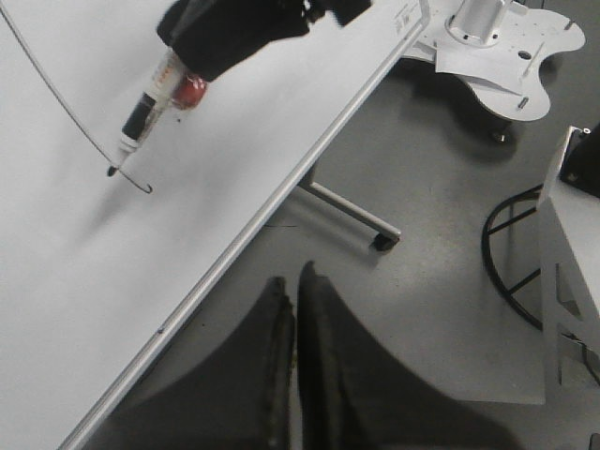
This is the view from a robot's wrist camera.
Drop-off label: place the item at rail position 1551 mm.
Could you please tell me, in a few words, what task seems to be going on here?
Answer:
Drawing on a whiteboard
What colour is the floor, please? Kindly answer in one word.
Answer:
Grey
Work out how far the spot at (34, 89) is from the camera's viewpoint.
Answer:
Looks like 30.0 cm.
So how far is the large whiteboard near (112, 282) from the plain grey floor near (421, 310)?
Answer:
About 106.4 cm apart.
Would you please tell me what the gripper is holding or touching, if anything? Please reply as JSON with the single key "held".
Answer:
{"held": "pen-like object with white, black and red parts"}
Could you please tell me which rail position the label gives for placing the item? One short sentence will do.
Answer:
The label gives a rail position of 1551 mm.
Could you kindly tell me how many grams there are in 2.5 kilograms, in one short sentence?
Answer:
There are 2500 grams in 2.5 kilograms.
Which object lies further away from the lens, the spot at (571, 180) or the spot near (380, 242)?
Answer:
That would be the spot near (380, 242).
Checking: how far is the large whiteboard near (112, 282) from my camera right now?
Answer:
About 36.4 cm from the camera.
